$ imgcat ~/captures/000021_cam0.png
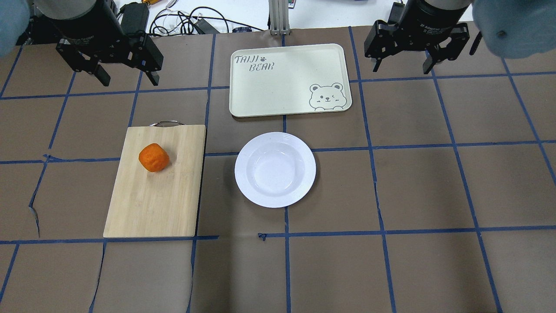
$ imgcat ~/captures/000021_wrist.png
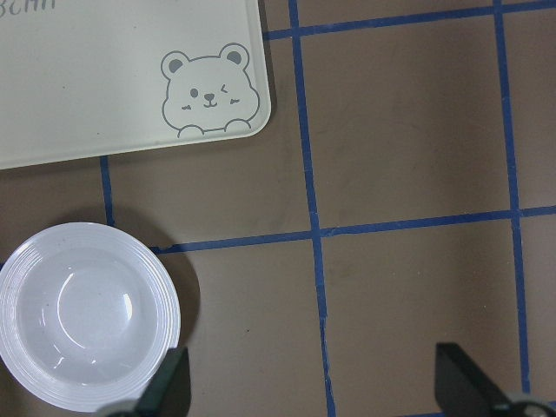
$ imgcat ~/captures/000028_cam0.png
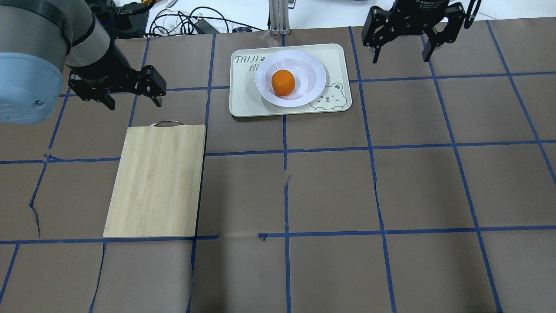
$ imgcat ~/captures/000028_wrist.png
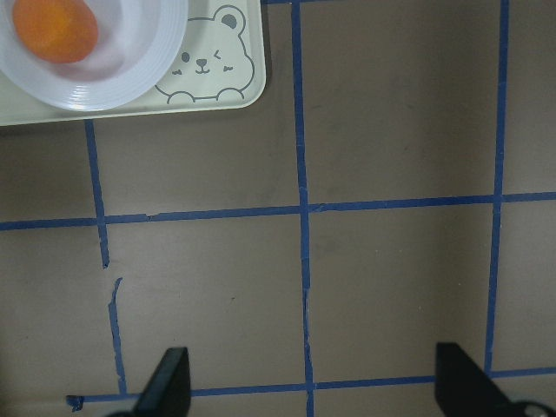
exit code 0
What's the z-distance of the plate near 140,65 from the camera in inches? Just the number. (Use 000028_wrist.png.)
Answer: 17.8
